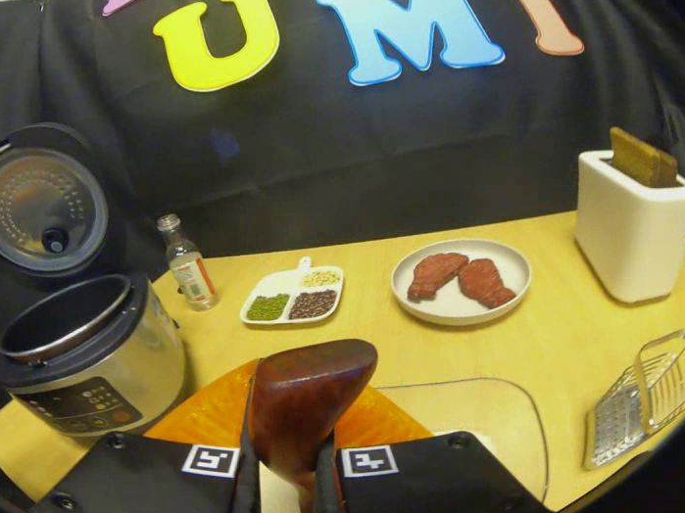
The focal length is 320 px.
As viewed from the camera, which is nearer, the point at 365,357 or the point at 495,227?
the point at 365,357

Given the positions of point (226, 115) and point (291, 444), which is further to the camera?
point (226, 115)

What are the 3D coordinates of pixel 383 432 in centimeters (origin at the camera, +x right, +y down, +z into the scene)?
(1.6, 6.6, 8.9)

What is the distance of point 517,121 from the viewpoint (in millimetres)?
574

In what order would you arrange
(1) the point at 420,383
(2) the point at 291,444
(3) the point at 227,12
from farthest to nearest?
(3) the point at 227,12, (1) the point at 420,383, (2) the point at 291,444

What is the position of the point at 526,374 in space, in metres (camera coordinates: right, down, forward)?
(0.209, 0.150, 0.281)

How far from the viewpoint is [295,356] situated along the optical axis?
0.08m

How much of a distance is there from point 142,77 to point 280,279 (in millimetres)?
676

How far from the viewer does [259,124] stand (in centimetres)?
62.0

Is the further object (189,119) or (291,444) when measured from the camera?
(189,119)

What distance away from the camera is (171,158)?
0.66 m

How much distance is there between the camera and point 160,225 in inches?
19.73

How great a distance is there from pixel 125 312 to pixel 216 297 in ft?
1.02

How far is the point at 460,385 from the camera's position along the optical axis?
0.986ft

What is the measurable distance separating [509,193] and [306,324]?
56.2 cm

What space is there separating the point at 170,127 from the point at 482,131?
0.74 meters

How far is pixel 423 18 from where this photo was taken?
18.85 inches

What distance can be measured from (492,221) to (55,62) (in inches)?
53.76

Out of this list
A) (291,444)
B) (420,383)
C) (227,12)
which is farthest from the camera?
(227,12)

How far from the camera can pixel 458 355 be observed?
1.132 ft

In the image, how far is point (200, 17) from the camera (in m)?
0.47

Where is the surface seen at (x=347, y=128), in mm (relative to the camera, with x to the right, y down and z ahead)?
(18, -308, 620)

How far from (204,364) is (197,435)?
0.39 meters
